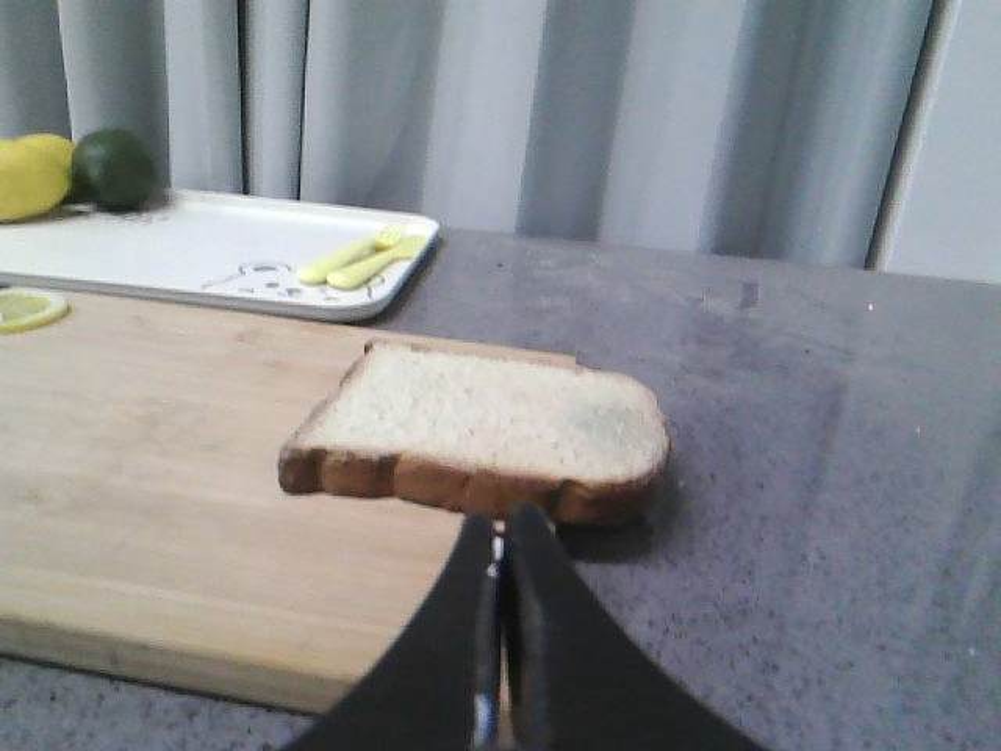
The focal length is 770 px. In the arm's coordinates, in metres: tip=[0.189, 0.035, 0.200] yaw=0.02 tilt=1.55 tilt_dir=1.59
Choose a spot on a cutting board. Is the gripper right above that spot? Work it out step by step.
Cutting board: at (161, 562)
Going straight down, the gripper lands: below the image
Gap right in the image ≈ -0.103 m
Gap up in the image ≈ 0.100 m
Image right, in the arm's axes = (cos(yaw), sin(yaw)) = (cos(0.02), sin(0.02)) = (1.000, 0.020)
Image up, in the arm's axes = (-sin(yaw), cos(yaw)) = (-0.020, 1.000)
Move = gap right × image right + gap up × image up = -0.103 × (1.000, 0.020) + 0.100 × (-0.020, 1.000) = (-0.105, 0.098) m
Goal = tip + move = (0.189, 0.035) + (-0.105, 0.098) = (0.084, 0.133) m
Length of the move = √((-0.105)² + 0.098²) = 0.144 m
Lined up (within 0.02 m)? 0.144 ≥ 0.02, so no
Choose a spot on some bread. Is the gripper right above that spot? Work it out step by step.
Bread: at (454, 431)
Going straight down, the gripper lands: below the image
Gap right in the image ≈ -0.018 m
Gap up in the image ≈ 0.166 m
Image right, in the arm's axes = (cos(yaw), sin(yaw)) = (cos(0.02), sin(0.02)) = (1.000, 0.020)
Image up, in the arm's axes = (-sin(yaw), cos(yaw)) = (-0.020, 1.000)
Move = gap right × image right + gap up × image up = -0.018 × (1.000, 0.020) + 0.166 × (-0.020, 1.000) = (-0.021, 0.166) m
Goal = tip + move = (0.189, 0.035) + (-0.021, 0.166) = (0.168, 0.201) m
Length of the move = √((-0.021)² + 0.166²) = 0.167 m
Lined up (within 0.02 m)? 0.167 ≥ 0.02, so no
